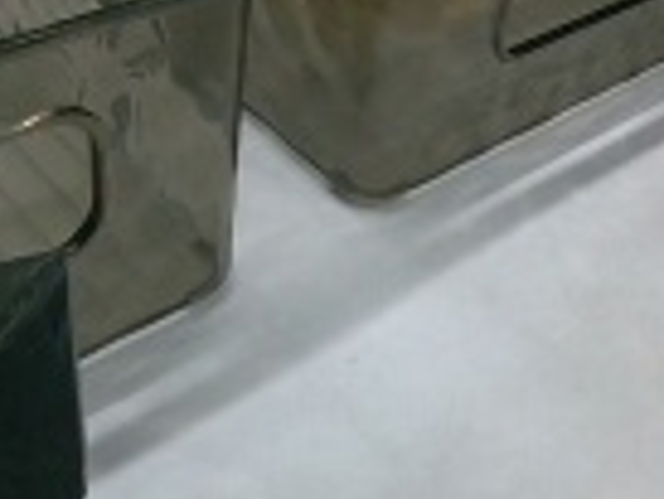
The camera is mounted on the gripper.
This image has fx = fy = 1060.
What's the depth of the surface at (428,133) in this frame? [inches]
about 9.5 in
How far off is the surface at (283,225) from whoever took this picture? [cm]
about 24.3 cm
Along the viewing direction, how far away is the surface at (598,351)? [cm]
about 22.4 cm
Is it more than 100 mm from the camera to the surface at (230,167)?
yep
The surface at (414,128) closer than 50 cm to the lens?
yep
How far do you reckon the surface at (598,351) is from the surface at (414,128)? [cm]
about 6.4 cm
